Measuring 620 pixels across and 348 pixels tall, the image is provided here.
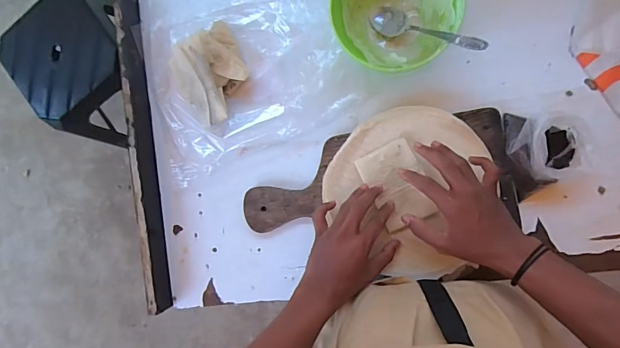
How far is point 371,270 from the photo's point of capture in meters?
0.51

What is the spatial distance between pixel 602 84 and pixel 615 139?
69 mm

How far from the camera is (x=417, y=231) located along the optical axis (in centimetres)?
47.8

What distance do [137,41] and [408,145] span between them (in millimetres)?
409

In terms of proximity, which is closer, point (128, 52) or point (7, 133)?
point (128, 52)

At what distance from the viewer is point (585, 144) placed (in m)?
0.48

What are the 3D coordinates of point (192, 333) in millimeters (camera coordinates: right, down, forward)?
(-405, 553, 1414)

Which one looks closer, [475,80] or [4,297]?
[475,80]

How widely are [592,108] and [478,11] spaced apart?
18.3cm

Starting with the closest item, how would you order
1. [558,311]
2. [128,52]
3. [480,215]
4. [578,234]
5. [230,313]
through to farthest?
[558,311], [480,215], [578,234], [128,52], [230,313]

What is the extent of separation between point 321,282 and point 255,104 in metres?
0.26

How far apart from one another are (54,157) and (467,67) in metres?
1.41

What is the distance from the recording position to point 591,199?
1.660 feet

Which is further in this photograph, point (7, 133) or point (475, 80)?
point (7, 133)

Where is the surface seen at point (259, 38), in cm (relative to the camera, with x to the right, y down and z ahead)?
(-7.0, -18.8, 56.5)

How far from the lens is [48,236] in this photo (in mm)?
1452

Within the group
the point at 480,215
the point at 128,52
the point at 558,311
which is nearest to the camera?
the point at 558,311

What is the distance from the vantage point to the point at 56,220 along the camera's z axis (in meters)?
1.43

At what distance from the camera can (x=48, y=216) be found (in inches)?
56.72

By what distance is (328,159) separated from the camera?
0.55 meters

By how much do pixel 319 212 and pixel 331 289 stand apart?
9.7 centimetres

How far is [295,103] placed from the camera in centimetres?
55.6

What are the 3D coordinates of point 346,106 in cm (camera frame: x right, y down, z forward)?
(4.9, -9.0, 54.9)
